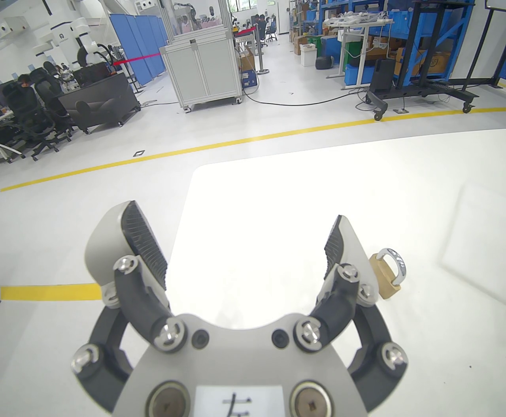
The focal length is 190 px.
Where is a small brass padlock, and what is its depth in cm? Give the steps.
Position in the image: (389, 282)
Edges: (382, 249), (396, 291)
Size in the image = √((396 − 382)² + (291 − 249)²) = 44 px
True size ≈ 4.7 cm
Distance = focal length × true size ÷ size in the image = 190 × 4.7 ÷ 44 = 20.3 cm
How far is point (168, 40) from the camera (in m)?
2.23
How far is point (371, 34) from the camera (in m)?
2.13
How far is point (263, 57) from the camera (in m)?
4.70
